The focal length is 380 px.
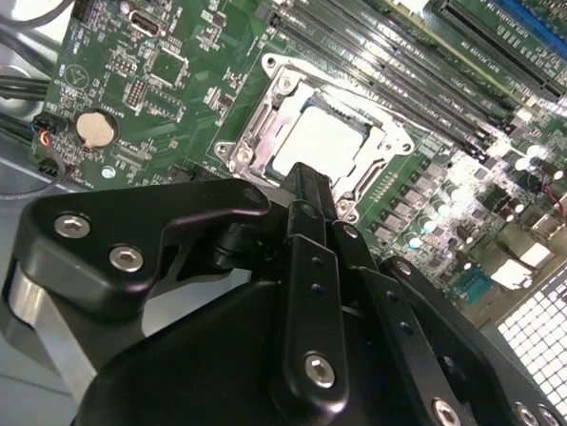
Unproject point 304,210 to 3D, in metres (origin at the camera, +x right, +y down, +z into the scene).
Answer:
(0.007, -0.001, 0.124)

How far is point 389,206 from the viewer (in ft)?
0.81

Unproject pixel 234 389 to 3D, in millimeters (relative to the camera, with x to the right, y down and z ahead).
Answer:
(-8, 29, 62)

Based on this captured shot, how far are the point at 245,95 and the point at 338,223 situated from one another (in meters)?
0.11

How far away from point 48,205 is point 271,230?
58 mm

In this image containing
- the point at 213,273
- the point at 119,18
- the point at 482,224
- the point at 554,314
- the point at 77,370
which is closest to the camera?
the point at 77,370

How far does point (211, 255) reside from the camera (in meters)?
0.11

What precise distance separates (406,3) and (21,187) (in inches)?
8.93

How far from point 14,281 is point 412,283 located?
0.323ft

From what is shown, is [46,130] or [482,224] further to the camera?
[482,224]

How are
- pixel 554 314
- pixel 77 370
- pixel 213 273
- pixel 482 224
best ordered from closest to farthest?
pixel 77 370 → pixel 213 273 → pixel 554 314 → pixel 482 224

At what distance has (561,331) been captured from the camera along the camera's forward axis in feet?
0.72

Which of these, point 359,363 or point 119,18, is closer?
point 359,363

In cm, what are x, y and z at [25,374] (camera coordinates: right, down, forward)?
(-8.8, 5.5, 12.7)

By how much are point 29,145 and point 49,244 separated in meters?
0.20

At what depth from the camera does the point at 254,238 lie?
109 millimetres

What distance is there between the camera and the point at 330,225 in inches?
4.97

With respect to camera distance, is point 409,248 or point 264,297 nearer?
point 264,297

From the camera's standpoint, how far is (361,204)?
0.804 ft

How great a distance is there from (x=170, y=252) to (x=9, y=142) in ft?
0.65

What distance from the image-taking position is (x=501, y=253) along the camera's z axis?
24.5 cm

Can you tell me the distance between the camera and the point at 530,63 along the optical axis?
0.658 ft

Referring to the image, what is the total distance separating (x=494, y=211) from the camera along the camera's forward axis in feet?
0.80
